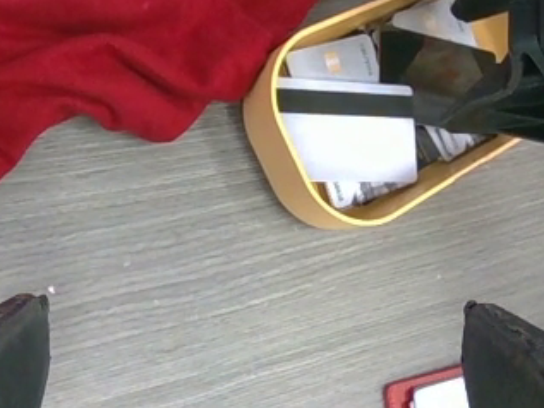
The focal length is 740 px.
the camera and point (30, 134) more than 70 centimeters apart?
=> no
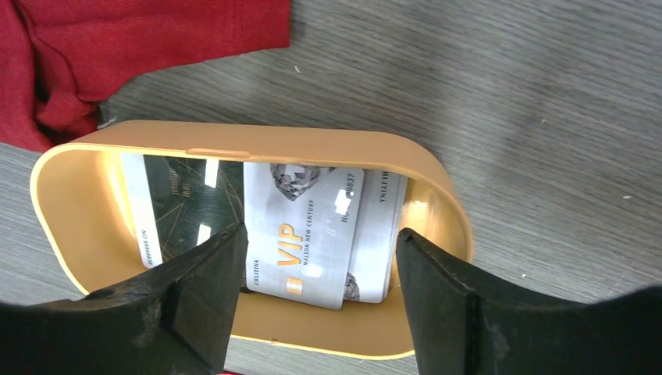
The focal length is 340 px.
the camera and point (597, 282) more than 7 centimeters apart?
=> yes
